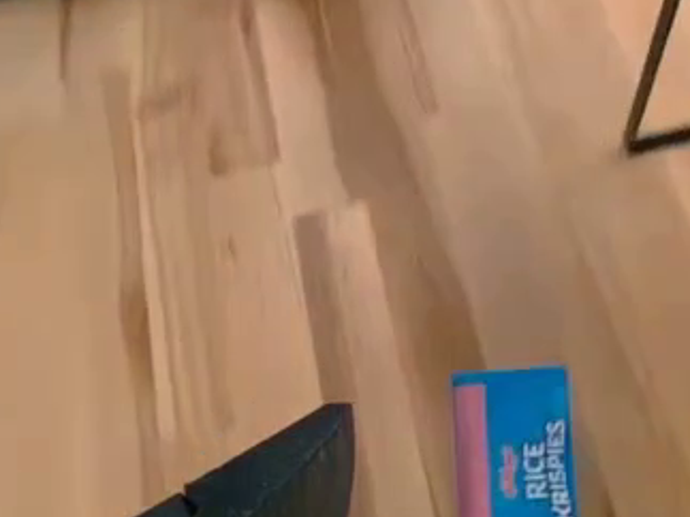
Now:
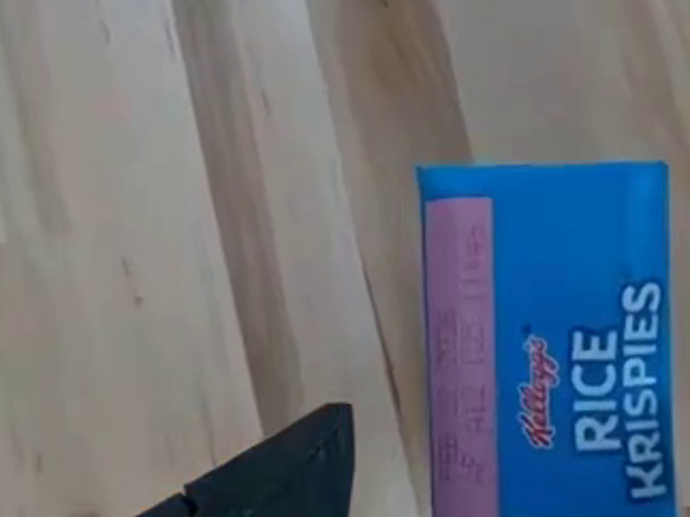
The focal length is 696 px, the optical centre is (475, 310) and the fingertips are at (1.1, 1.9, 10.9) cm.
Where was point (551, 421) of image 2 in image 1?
[514, 485]
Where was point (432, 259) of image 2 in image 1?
[458, 415]
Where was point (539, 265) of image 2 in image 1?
[507, 414]
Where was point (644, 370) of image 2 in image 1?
[558, 461]
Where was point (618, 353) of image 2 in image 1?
[545, 452]
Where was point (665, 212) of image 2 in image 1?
[565, 388]
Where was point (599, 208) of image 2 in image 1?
[534, 387]
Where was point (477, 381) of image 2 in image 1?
[480, 469]
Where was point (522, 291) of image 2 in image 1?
[499, 426]
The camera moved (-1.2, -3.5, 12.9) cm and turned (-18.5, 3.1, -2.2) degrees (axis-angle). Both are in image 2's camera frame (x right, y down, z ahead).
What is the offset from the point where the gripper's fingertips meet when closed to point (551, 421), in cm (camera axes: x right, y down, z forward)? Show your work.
Match in image 1: (514, 485)
Lens distortion: small
Corrected for the turn = (514, 485) rotated by (18.5, -3.1, 2.2) degrees = (473, 257)
Disparity in y = 257 - 421 = -164 px
Pixels from centre = 257 - 310 = -53 px
Depth = (focal length · move down - pixels from centre · move ahead) / disparity = (696 · (-3.5) - (-53) · 12.9) / (-164) = (-2436 - (-683.7)) / (-164) = -1752.3 / (-164) = 10.7 cm
Right of the camera = (x - centre x) · depth / focal length = (551 - 475) · 10.7 / 696 = 1.2 cm
Down from the camera = (y - centre y) · depth / focal length = (421 - 310) · 10.7 / 696 = 1.7 cm
From the fingertips = (right, down, depth) - fingertips = (1.2, 1.7, 10.7) - (1.1, 1.9, 10.9) = (0.1, -0.2, -0.2) cm
If I closed now, would that point be between the fingertips? yes
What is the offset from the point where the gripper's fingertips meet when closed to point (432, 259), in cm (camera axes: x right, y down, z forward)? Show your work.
Match in image 1: (458, 415)
Lens distortion: small
Corrected for the turn = (458, 415) rotated by (18.5, -3.1, 2.2) degrees = (420, 187)
Disparity in y = 187 - 259 = -72 px
Pixels from centre = 187 - 310 = -123 px
Depth = (focal length · move down - pixels from centre · move ahead) / disparity = (696 · (-3.5) - (-123) · 12.9) / (-72) = (-2436 - (-1586.7)) / (-72) = -849.3 / (-72) = 11.8 cm
Right of the camera = (x - centre x) · depth / focal length = (432 - 475) · 11.8 / 696 = -0.7 cm
Down from the camera = (y - centre y) · depth / focal length = (259 - 310) · 11.8 / 696 = -0.9 cm
From the fingertips = (right, down, depth) - fingertips = (-0.7, -0.9, 11.8) - (1.1, 1.9, 10.9) = (-1.8, -2.8, 0.9) cm
If I closed now, would that point be between the fingertips? no
